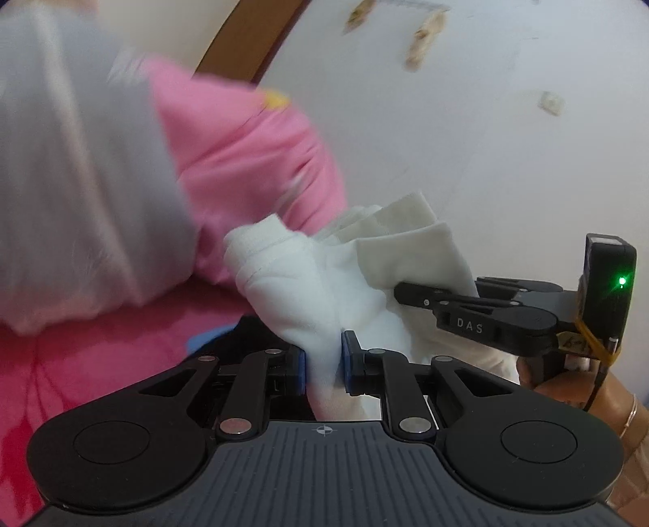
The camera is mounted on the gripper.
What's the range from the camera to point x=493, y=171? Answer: about 36.5 inches
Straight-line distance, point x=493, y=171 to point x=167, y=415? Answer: about 44.8 inches
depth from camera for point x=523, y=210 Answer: about 34.7 inches
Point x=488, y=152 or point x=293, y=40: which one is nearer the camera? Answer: point x=488, y=152
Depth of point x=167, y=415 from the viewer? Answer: about 2.4 inches
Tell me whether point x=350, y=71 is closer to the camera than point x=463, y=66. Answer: no
